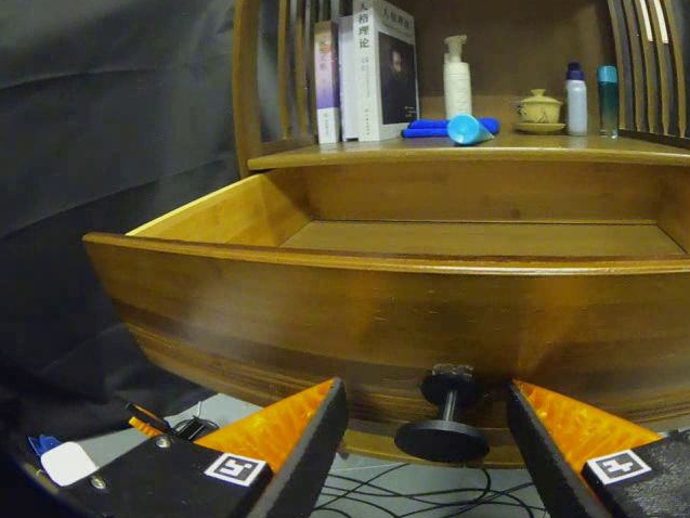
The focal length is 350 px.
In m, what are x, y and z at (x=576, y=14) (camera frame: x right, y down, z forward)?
(0.400, -0.529, 0.398)

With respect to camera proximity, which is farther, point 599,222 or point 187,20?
point 187,20

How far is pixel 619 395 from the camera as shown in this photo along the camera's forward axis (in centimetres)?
12.0

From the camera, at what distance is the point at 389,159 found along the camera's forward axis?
13.09 inches

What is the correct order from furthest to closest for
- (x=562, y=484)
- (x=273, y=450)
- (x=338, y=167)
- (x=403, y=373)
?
(x=338, y=167) > (x=403, y=373) > (x=273, y=450) > (x=562, y=484)

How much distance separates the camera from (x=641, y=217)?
0.337 metres

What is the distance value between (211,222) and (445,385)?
280 millimetres

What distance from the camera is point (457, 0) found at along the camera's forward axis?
478 millimetres

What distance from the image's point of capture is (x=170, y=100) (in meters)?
0.794

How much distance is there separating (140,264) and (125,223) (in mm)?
730

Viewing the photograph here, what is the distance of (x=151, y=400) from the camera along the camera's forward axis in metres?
0.868

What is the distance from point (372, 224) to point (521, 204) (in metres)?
0.197

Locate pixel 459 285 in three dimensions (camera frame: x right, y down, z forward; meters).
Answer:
(0.040, 0.011, 0.120)

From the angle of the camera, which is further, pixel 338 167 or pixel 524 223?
pixel 338 167

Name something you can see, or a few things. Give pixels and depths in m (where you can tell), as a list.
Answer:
- knob [446, 421]
- table [486, 150]: 0.292 m
- drawer [480, 316]: 0.123 m

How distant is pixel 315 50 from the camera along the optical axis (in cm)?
47.3

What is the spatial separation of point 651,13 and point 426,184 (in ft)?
1.503

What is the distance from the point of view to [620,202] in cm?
34.1
